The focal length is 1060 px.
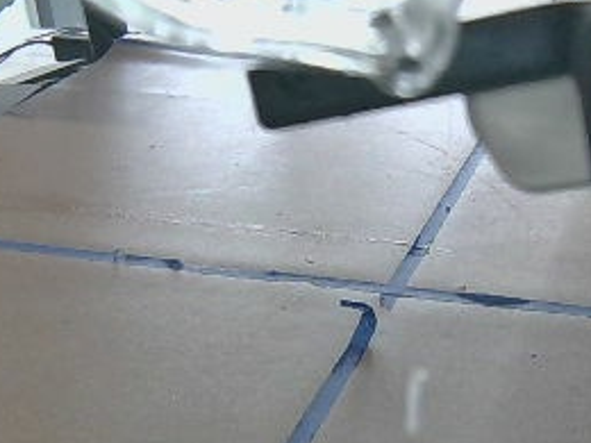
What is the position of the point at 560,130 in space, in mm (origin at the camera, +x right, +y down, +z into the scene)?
(28, -10, 112)

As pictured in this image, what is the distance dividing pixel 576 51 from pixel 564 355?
1.391 feet

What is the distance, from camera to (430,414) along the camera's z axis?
18.70 inches

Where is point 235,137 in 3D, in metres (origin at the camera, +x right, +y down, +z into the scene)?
(-0.045, -0.063, 0.824)

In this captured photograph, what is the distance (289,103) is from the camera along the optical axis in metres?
0.125

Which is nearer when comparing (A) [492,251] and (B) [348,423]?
(B) [348,423]

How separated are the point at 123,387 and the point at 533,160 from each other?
0.426m

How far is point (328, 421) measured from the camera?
0.477 metres

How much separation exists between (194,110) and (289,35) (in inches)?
31.36

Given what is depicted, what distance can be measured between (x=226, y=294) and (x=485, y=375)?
16.5cm

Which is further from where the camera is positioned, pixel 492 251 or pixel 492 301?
pixel 492 251

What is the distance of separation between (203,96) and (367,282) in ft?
1.221

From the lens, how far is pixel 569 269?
1.940 feet

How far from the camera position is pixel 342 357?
1.729ft

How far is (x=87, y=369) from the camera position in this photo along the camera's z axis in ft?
1.759

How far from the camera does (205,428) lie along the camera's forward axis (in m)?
0.482

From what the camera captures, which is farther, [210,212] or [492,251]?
[210,212]

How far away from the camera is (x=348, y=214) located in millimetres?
683

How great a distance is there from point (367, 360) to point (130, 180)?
0.978 ft

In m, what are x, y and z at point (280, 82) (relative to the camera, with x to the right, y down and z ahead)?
(-0.002, -0.016, 0.124)

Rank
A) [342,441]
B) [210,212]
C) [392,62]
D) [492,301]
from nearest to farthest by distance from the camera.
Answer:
1. [392,62]
2. [342,441]
3. [492,301]
4. [210,212]

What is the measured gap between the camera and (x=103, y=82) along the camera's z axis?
0.972 metres

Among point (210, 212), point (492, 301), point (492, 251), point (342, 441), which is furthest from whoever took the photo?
point (210, 212)
